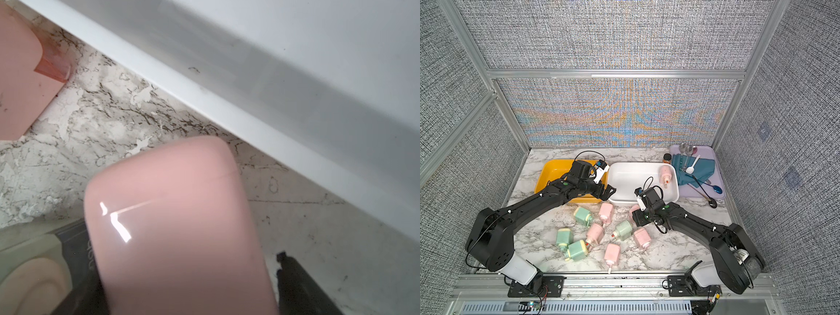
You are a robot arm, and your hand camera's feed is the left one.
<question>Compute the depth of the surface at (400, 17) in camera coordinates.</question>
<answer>14.4 cm</answer>
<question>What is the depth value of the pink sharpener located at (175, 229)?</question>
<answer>7.6 cm</answer>
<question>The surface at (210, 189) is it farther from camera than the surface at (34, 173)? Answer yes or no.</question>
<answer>No</answer>
